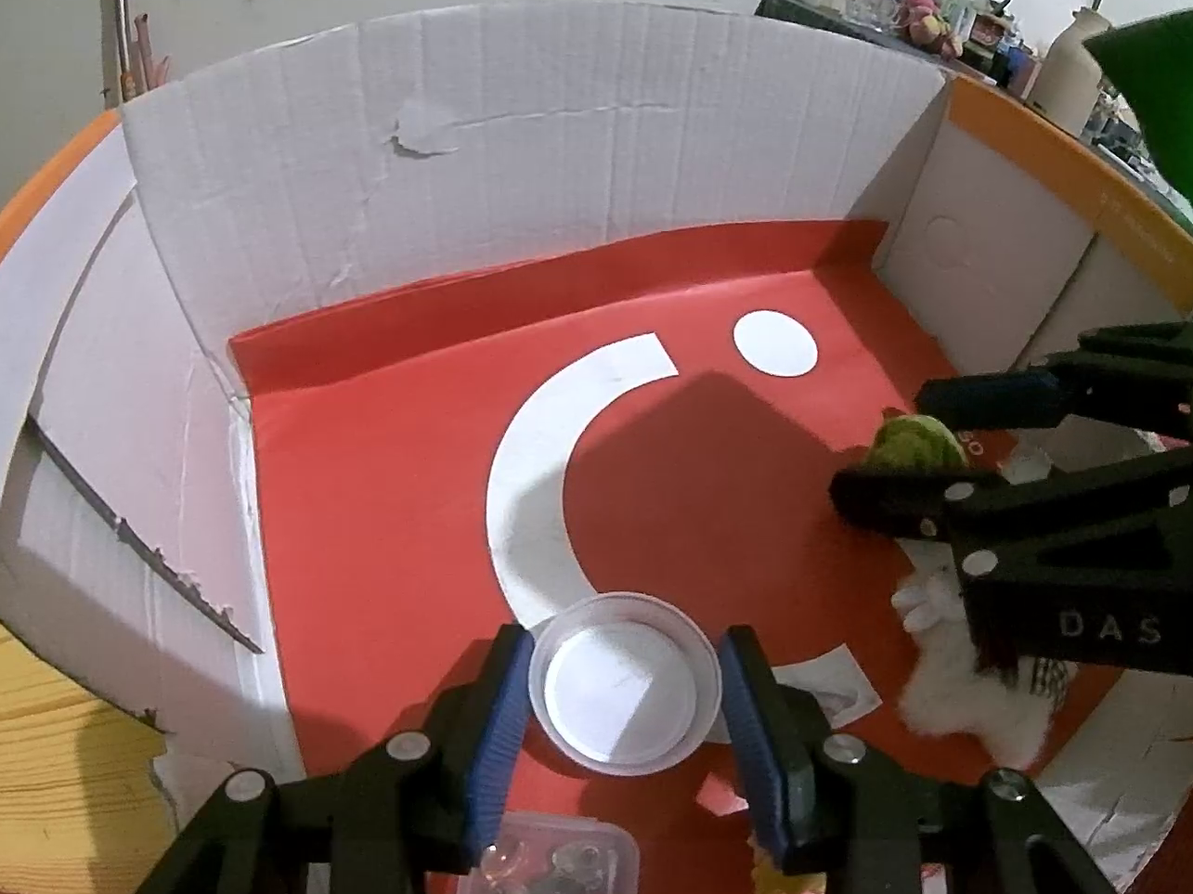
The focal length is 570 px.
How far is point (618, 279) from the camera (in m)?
0.188
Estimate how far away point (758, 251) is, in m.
0.203
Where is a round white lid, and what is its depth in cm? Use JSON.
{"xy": [621, 688], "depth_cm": 12.2}
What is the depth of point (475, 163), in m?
0.136
